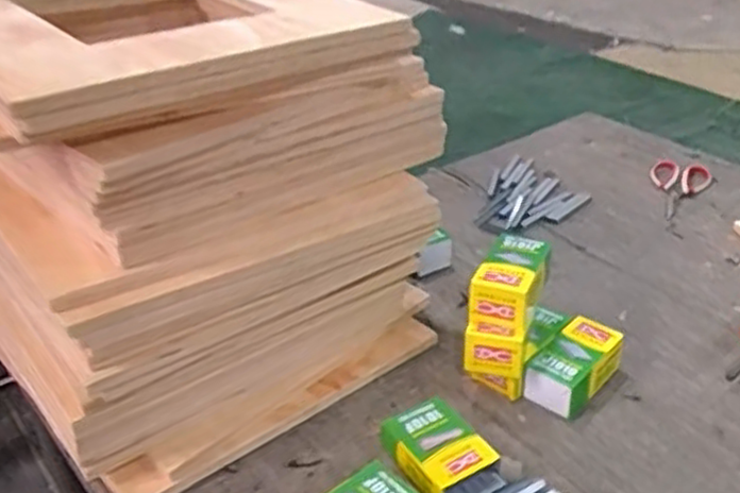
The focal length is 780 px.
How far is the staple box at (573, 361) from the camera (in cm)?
92.4
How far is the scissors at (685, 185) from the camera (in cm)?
137.4
